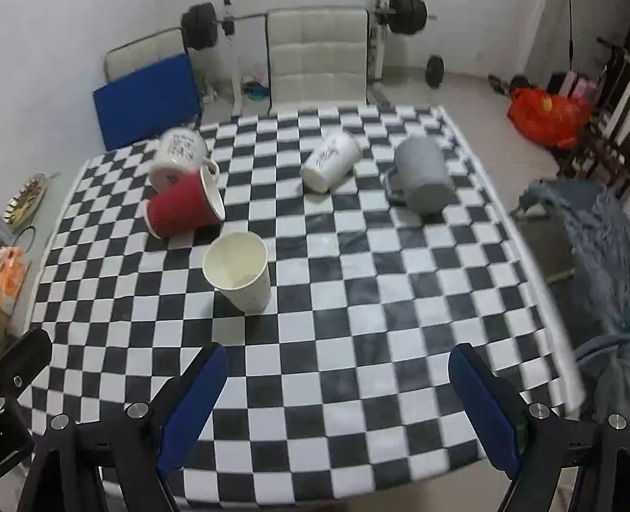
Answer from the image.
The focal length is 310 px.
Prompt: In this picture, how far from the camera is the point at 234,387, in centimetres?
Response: 34.8

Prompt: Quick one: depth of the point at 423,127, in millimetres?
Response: 624

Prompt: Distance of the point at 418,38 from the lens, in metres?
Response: 2.006

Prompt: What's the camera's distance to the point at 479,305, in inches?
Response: 15.5

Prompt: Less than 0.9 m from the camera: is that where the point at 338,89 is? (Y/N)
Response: N

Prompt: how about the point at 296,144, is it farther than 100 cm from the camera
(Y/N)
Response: N

